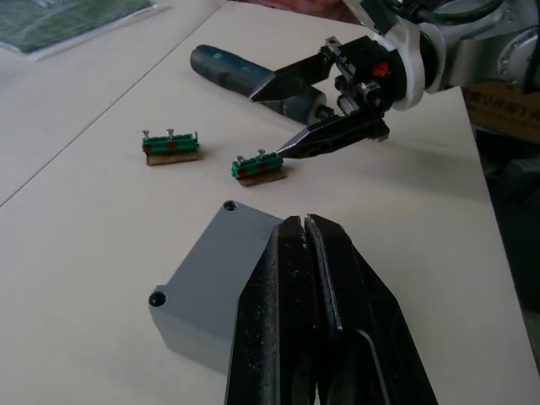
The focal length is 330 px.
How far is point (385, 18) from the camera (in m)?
0.23
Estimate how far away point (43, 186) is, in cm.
26.3
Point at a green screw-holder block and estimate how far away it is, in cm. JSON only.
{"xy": [180, 143], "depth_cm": 29.1}
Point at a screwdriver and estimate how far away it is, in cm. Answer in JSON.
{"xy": [225, 69], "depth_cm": 35.1}
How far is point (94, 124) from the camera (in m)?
0.32
